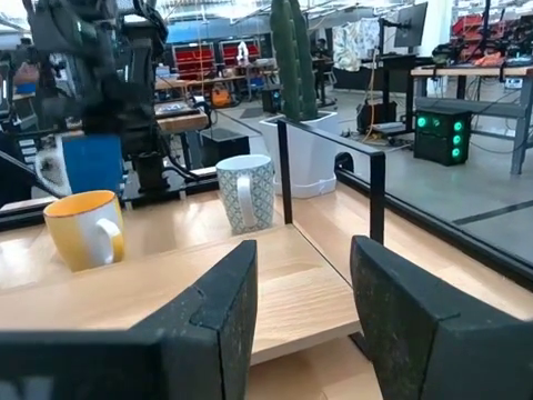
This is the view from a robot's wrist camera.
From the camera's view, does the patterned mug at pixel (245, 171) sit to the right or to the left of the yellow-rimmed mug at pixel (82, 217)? Right
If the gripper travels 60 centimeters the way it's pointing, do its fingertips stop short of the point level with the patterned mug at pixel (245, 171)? Nope
